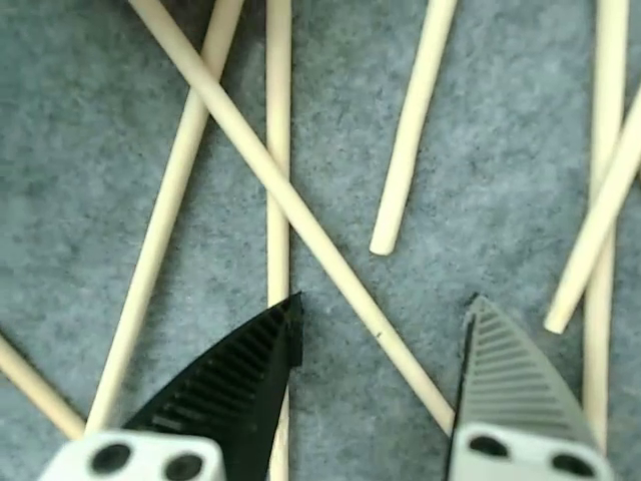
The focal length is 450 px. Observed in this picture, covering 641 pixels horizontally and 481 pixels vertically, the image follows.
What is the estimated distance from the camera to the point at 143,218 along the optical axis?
4.99 inches

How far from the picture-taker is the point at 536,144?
112 millimetres

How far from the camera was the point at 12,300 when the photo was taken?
5.43 inches

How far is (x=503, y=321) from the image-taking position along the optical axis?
108 mm

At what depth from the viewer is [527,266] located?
0.122 m

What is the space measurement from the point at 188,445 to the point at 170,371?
0.071 meters

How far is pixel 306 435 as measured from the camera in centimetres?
14.5

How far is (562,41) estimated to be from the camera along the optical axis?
10.5 cm

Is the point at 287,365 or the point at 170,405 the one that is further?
the point at 287,365

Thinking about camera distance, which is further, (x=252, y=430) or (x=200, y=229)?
(x=200, y=229)

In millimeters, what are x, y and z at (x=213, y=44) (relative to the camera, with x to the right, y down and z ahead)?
(-26, -47, 108)

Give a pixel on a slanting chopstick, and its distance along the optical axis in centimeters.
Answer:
[300, 220], 11.8 centimeters

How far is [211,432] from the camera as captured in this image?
8.5cm

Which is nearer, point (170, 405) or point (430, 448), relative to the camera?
point (170, 405)

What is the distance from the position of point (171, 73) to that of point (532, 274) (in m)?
0.108

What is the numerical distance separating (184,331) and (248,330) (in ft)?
0.117

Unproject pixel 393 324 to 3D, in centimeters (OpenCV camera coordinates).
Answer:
(2.1, 2.4, 13.0)
